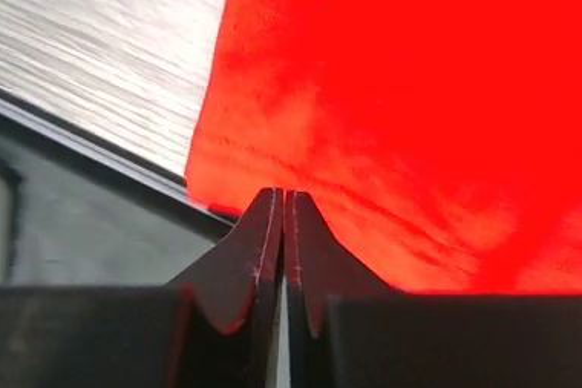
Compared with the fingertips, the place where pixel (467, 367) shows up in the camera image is lower.
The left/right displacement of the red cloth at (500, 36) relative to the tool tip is 5.7 centimetres to the right.
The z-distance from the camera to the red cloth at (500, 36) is 15.8 centimetres.
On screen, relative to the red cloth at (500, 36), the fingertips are lower.
